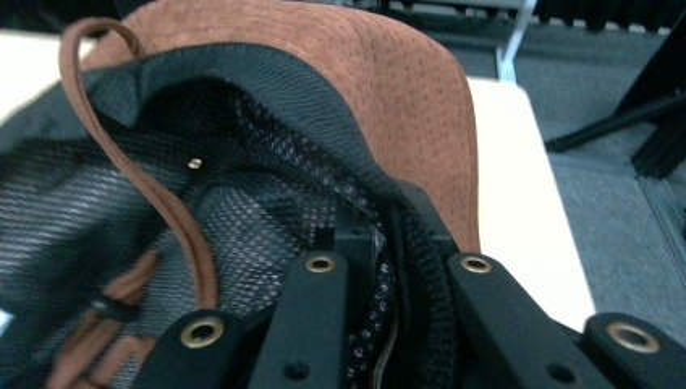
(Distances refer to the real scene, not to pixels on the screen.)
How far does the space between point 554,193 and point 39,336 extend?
33.3 cm

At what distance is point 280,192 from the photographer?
0.136 m

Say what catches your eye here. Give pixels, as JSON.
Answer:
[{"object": "thin brown chin cord", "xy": [152, 187]}]

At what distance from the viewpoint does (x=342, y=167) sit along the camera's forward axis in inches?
3.74

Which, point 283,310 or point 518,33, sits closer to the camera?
point 283,310

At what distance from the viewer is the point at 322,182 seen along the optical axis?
0.364ft

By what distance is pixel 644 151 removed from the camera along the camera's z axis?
1.103 m

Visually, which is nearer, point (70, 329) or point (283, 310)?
point (283, 310)

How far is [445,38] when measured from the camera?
170.1cm

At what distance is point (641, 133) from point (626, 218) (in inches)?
17.22

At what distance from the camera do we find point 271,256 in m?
0.129

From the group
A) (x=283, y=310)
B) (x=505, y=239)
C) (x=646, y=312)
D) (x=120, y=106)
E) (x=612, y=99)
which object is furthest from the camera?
(x=612, y=99)

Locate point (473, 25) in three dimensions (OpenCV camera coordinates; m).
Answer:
(0.668, -0.861, 1.784)

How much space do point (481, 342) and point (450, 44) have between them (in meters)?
1.822

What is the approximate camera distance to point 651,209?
3.428 feet

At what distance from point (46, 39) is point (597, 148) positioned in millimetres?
1470

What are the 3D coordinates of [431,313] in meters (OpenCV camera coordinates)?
(0.019, 0.025, 0.074)

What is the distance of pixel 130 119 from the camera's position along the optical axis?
14.1 cm
